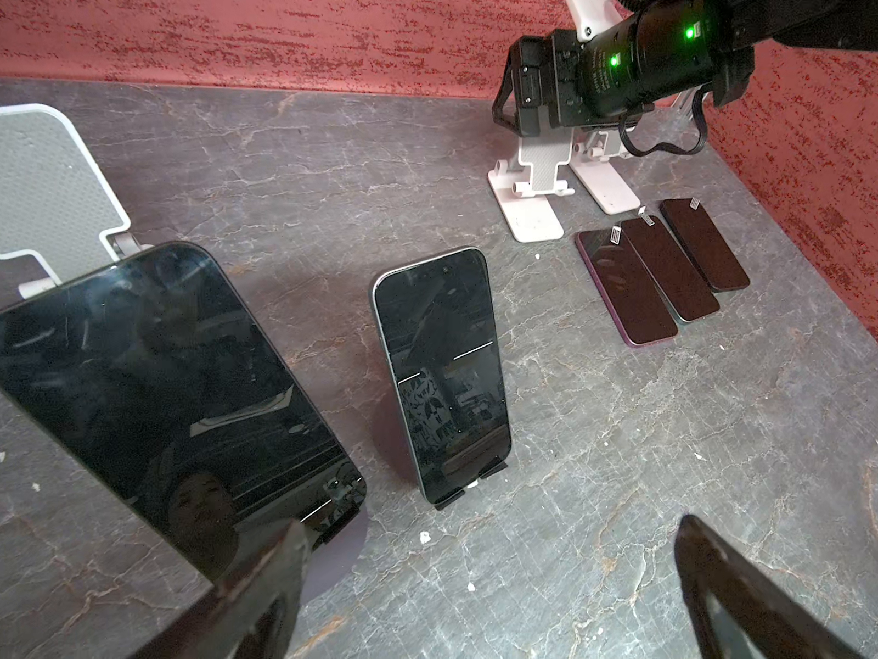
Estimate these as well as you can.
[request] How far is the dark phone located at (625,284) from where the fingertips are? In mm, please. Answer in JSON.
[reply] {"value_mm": 374}
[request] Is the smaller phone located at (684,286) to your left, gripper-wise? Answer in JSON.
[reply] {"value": false}
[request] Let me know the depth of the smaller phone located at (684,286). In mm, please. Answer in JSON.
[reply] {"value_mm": 450}
